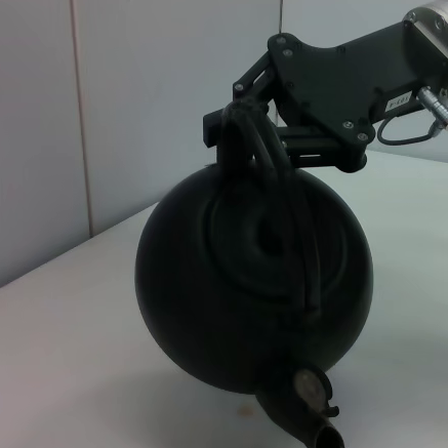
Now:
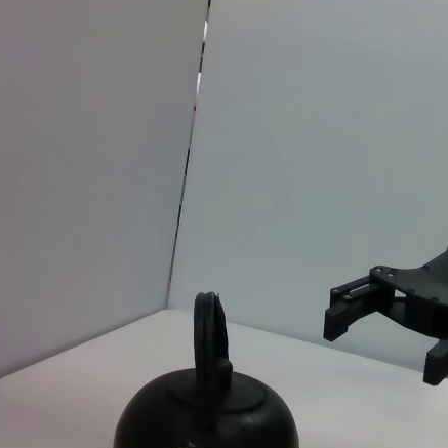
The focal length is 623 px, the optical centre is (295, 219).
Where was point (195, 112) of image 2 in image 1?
out of view
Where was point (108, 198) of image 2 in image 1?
[210, 25]
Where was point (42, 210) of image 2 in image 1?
[152, 44]
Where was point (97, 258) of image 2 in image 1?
[209, 90]
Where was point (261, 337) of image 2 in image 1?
[376, 158]
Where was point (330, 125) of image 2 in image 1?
out of view
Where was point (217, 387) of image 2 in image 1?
moved
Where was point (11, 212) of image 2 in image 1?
[125, 48]
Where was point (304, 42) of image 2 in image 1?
out of view
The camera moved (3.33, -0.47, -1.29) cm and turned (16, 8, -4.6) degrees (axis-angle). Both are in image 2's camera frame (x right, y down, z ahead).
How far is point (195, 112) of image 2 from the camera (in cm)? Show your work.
In image 1: out of view, so can't triangulate
Depth ≈ 89.3 cm
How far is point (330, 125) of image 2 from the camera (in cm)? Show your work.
In image 1: out of view, so can't triangulate
Depth ≈ 84.4 cm
